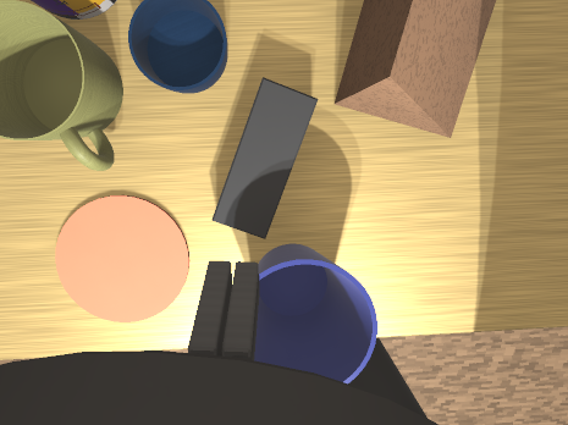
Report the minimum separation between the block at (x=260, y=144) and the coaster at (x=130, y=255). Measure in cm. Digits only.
3.0
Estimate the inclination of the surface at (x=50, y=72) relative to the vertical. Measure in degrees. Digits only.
90
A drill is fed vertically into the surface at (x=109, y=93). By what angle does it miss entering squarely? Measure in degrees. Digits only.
88
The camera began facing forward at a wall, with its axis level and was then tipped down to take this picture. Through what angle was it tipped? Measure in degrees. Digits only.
79
